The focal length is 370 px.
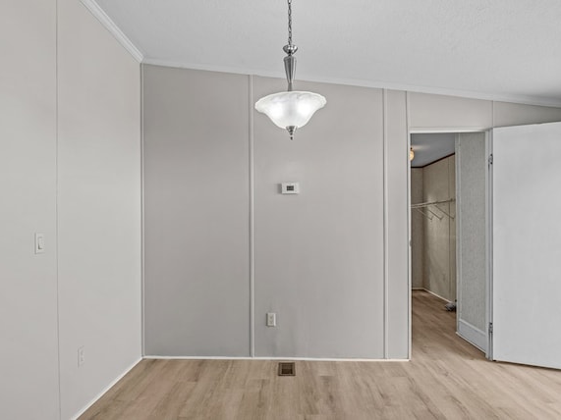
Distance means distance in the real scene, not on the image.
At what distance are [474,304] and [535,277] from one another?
2.46 feet

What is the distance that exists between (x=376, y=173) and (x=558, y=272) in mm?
1701

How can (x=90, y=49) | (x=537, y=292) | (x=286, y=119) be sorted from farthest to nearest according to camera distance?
1. (x=537, y=292)
2. (x=90, y=49)
3. (x=286, y=119)

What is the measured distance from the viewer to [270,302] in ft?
11.1

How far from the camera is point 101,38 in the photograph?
270 cm

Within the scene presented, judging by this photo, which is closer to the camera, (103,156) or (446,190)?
(103,156)

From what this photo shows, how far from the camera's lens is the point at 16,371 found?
1.85m

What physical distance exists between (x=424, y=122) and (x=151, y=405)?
10.5ft

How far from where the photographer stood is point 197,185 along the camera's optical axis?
3380 mm

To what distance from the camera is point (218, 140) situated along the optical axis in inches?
133

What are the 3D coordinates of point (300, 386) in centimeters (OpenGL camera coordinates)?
(15, -134, -284)

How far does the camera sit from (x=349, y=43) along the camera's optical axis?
2.79 meters

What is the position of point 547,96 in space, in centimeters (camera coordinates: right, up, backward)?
(242, 103, -344)

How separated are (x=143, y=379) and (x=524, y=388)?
290 centimetres

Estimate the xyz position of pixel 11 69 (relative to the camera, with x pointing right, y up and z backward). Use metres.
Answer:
(-1.33, 0.70, -1.82)

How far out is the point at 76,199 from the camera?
2.37 metres

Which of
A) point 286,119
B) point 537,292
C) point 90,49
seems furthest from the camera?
point 537,292

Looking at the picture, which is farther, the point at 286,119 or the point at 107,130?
the point at 107,130

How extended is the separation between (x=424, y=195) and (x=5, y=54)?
6.49 metres

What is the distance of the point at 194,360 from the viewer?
10.9ft

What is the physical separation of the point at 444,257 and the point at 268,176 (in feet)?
12.9

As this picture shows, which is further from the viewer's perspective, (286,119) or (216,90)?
(216,90)

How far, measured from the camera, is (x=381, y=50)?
2844 millimetres
